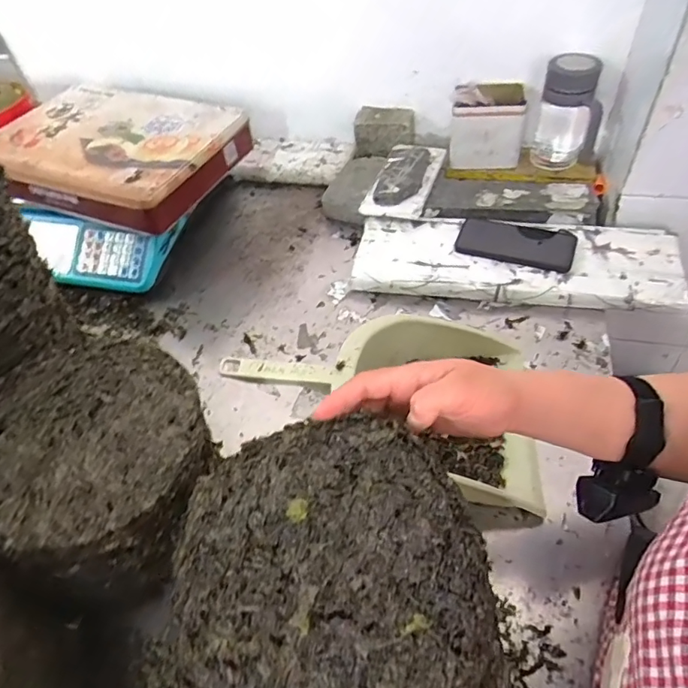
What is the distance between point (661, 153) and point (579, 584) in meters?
0.598

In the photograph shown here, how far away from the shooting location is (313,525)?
0.336 m

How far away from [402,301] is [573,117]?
1.462ft

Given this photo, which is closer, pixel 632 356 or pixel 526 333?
pixel 526 333

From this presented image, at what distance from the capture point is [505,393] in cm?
35.4

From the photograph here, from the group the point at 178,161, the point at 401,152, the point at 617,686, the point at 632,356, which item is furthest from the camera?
the point at 632,356

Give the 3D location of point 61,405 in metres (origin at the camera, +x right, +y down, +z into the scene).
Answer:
(-0.250, 0.054, 0.452)

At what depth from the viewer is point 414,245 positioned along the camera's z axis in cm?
81.4

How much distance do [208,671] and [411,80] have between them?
3.076 ft

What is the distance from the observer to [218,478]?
36.5 cm

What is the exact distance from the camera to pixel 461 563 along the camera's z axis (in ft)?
0.998

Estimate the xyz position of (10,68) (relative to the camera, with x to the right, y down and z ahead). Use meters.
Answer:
(-0.763, -0.631, 1.170)

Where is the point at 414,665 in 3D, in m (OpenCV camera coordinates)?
(0.039, 0.178, 0.283)

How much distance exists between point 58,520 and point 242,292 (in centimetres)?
48.9

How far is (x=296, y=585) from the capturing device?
1.046 ft

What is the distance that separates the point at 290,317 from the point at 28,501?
1.416ft

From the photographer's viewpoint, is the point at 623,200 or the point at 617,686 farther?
the point at 623,200

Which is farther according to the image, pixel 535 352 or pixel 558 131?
pixel 558 131

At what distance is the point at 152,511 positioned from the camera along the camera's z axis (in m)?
0.396

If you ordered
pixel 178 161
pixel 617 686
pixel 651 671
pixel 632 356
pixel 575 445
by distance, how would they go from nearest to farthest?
pixel 651 671 → pixel 617 686 → pixel 575 445 → pixel 178 161 → pixel 632 356

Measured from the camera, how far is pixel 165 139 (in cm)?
81.6

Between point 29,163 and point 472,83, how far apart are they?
2.503 feet

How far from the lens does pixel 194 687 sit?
299 millimetres
